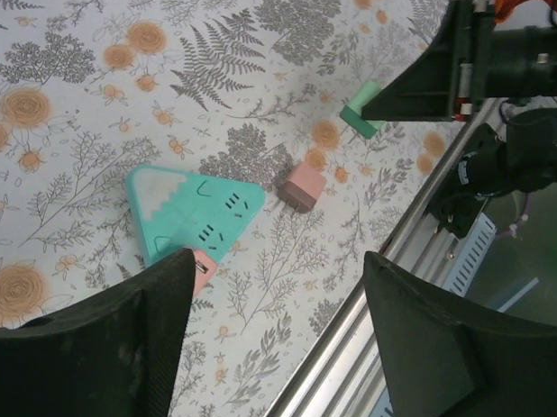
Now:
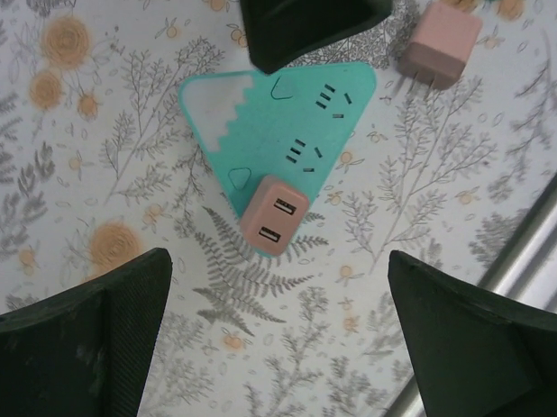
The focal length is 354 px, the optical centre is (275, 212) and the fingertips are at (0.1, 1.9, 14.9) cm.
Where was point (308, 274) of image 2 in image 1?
[194, 330]
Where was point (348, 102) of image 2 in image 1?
[246, 207]
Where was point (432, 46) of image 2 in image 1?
[299, 186]
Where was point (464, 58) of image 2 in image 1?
[316, 198]
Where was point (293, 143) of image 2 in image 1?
[205, 227]
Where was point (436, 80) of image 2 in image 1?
[299, 207]
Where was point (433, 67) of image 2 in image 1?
[298, 198]
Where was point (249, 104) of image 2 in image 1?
[180, 194]
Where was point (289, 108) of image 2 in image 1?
[207, 203]
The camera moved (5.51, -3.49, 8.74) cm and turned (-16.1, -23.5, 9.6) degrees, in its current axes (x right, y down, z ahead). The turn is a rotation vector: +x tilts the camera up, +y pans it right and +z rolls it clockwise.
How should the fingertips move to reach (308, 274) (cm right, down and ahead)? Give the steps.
In image 1: (194, 330)
Lens distortion: small
With the camera's turn undone = (194, 330) rotated by (16.1, 23.5, -9.6) degrees = (354, 225)
Disparity in y = 225 - 274 = -49 px
Pixels from centre = 225 - 212 = 13 px
Depth = (focal length · move down - pixels from centre · move ahead) / disparity = (354 · (-3.49) - 13 · 8.74) / (-49) = (-1235.46 - 113.62) / (-49) = -1349.08 / (-49) = 27.5 cm
Right of the camera = (x - centre x) · depth / focal length = (308 - 275) · 27.5 / 354 = 2.6 cm
Down from the camera = (y - centre y) · depth / focal length = (274 - 212) · 27.5 / 354 = 4.8 cm
From the fingertips = (right, down, depth) - fingertips = (2.6, 4.8, 27.5) - (0.1, 1.9, 14.9) = (2.5, 2.9, 12.6) cm
If I closed now, would that point be between the fingertips? no
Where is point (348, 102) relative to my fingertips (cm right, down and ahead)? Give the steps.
In image 1: (246, 207)
Lens distortion: small
With the camera's turn undone = (246, 207) rotated by (16.1, 23.5, -9.6) degrees = (388, 93)
Disparity in x = 388 - 348 = 40 px
Pixels from centre = 388 - 275 = 113 px
Depth = (focal length · move right - pixels from centre · move ahead) / disparity = (354 · 5.51 - 113 · 8.74) / 40 = (1950.54 - 987.62) / 40 = 962.92 / 40 = 24.1 cm
Right of the camera = (x - centre x) · depth / focal length = (348 - 275) · 24.1 / 354 = 5.0 cm
Down from the camera = (y - centre y) · depth / focal length = (102 - 212) · 24.1 / 354 = -7.5 cm
From the fingertips = (right, down, depth) - fingertips = (5.0, -7.5, 24.1) - (0.1, 1.9, 14.9) = (4.9, -9.4, 9.2) cm
If I closed now, would that point be between the fingertips? no
